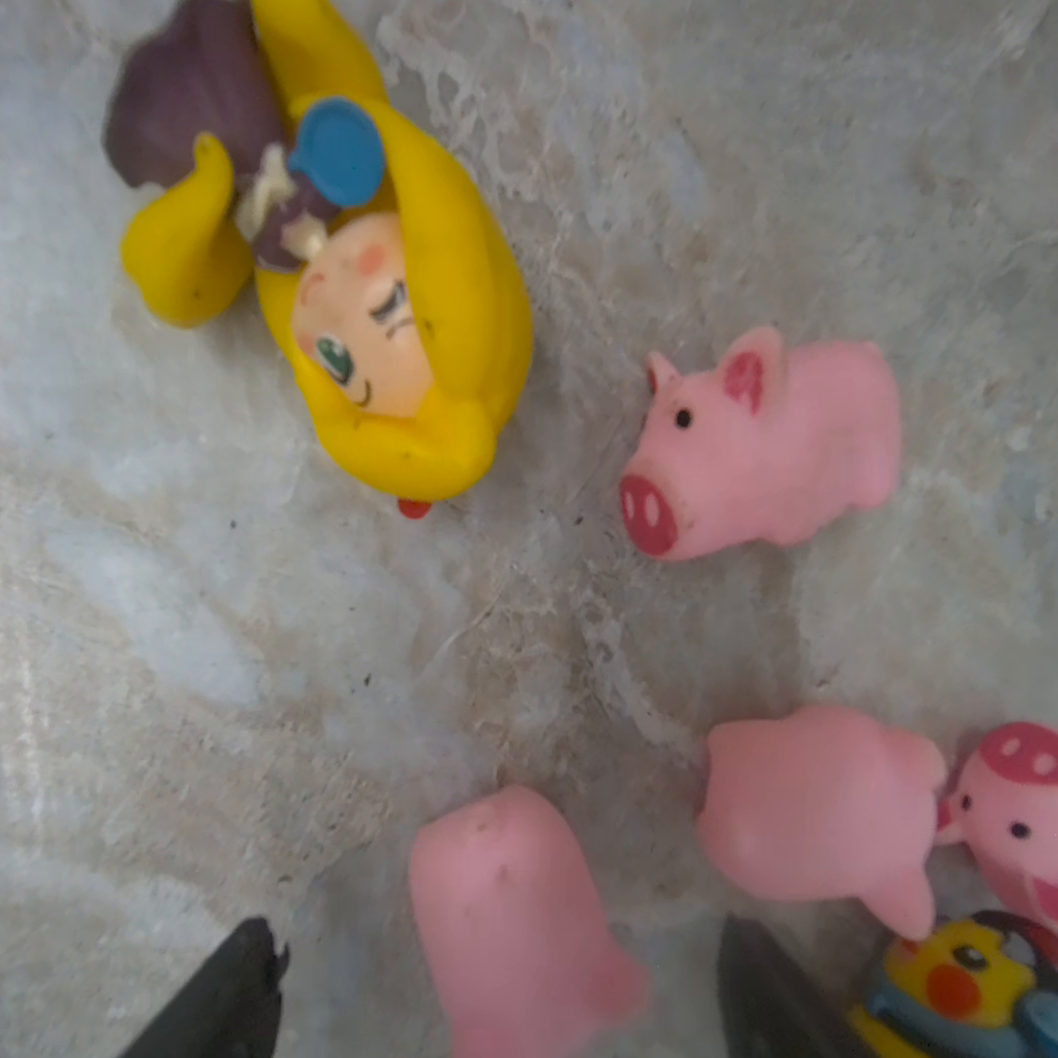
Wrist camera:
Horizontal move in the image needed to bring the yellow-haired doll near x=315, y=191 to the toy near x=533, y=975: right.
If the small pink pig near x=772, y=440 were picked up and set down at the yellow-haired doll near x=315, y=191, it would have traveled across the image to the left.
Along the image's vertical axis, the toy near x=533, y=975 is displaced from the small pink pig near x=772, y=440 in this direction: down.
